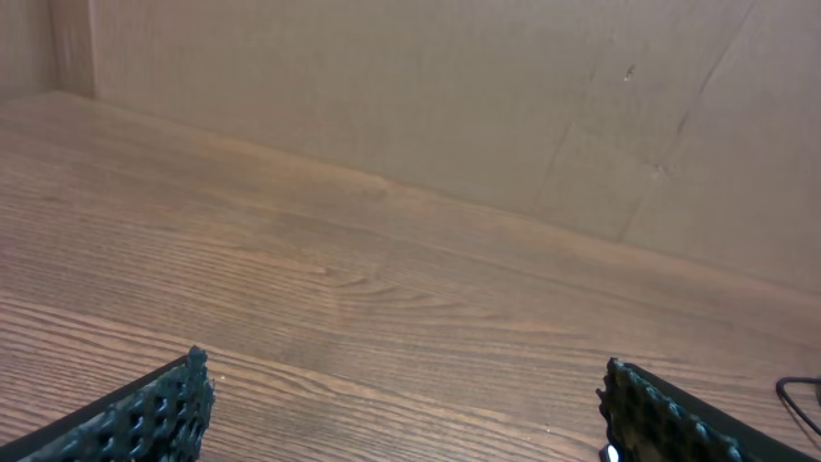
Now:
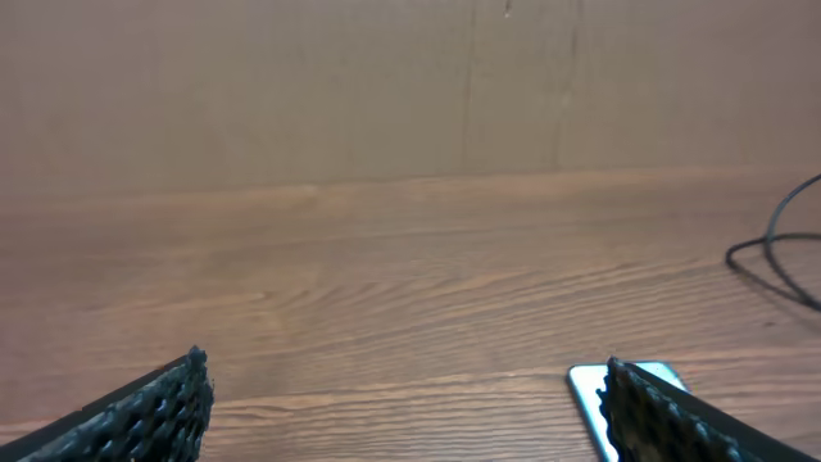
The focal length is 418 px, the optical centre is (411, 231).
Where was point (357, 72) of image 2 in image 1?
[465, 88]
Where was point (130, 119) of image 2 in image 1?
[242, 64]
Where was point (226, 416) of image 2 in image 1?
[273, 377]
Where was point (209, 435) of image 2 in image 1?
[254, 390]
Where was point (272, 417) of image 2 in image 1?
[316, 393]
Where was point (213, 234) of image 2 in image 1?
[286, 195]
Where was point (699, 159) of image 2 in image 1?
[762, 277]
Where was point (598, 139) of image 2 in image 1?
[669, 225]
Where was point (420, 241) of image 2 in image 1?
[478, 268]
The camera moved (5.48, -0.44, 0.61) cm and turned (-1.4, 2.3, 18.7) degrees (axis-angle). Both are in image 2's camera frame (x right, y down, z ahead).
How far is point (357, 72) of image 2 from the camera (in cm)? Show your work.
In image 1: (465, 88)
Lens distortion: small
Without the rotation = (465, 88) rotated by (1.4, -2.3, -18.7) degrees = (398, 70)
Shift in x = 398 - 357 = 41 px
Pixels from centre = 398 - 411 = -13 px
Depth = (focal length × move right - pixels from centre × move ahead) / shift = (418 × 5.48 - (-13) × 0.61) / 41 = (2290.64 - (-7.93)) / 41 = 2298.57 / 41 = 56.1 cm
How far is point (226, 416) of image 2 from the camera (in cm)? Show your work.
In image 1: (273, 377)
Lens distortion: small
Without the rotation = (273, 377) rotated by (1.4, -2.3, -18.7) degrees = (309, 407)
Shift in x = 309 - 226 = 83 px
Pixels from centre = 309 - 411 = -102 px
Depth = (focal length × move right - pixels from centre × move ahead) / shift = (418 × 5.48 - (-102) × 0.61) / 83 = (2290.64 - (-62.22)) / 83 = 2352.86 / 83 = 28.3 cm
